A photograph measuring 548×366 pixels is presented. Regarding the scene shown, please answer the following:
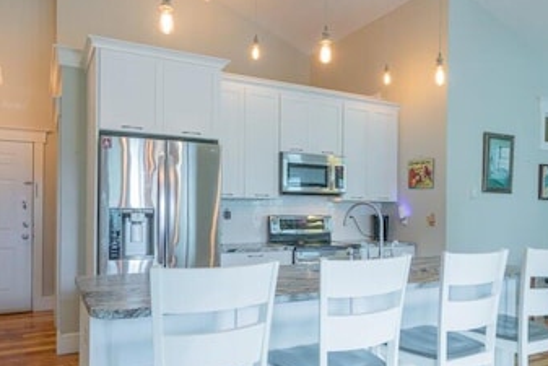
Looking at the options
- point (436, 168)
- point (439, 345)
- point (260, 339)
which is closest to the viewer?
point (260, 339)

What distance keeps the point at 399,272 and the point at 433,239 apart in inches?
124

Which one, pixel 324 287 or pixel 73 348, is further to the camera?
pixel 73 348

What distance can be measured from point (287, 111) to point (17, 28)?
3130mm

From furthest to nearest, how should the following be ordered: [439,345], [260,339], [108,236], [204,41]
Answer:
[204,41]
[108,236]
[439,345]
[260,339]

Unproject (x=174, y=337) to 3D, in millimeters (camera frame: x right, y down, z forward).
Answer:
(-290, 460, 1457)

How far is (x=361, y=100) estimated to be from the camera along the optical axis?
5260mm

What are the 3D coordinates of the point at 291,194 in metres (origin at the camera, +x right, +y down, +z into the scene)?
(0.19, 0.13, 4.91)

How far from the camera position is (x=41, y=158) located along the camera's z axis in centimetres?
600

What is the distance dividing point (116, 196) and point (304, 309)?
2.17m

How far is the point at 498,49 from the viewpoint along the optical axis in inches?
201

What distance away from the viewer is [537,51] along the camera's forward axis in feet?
17.8

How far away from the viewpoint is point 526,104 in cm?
533

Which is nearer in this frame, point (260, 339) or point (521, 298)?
point (260, 339)

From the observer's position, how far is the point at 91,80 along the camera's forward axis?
418 centimetres

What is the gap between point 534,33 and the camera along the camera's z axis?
523 cm

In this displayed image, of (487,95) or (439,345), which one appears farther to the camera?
(487,95)

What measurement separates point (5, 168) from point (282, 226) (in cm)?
324

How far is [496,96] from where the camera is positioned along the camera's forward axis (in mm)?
5062

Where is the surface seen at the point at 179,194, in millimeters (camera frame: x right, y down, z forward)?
(-748, 105, 4076)

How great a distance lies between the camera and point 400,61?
17.1ft

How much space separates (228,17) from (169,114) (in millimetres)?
2186

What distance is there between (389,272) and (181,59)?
121 inches
